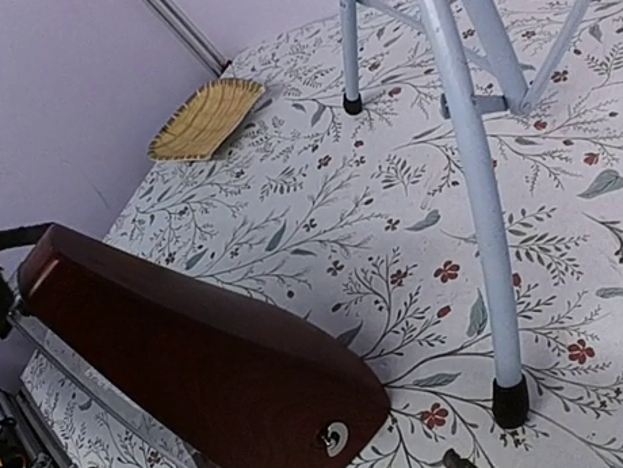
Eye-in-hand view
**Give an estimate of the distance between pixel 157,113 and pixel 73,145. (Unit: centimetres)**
18 centimetres.

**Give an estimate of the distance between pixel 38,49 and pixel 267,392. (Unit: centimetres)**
72 centimetres.

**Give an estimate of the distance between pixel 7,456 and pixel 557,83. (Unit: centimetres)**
68 centimetres.

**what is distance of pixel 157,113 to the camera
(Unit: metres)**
0.81 metres.

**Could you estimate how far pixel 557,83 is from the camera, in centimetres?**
33 centimetres.

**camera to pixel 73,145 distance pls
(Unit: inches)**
27 inches.

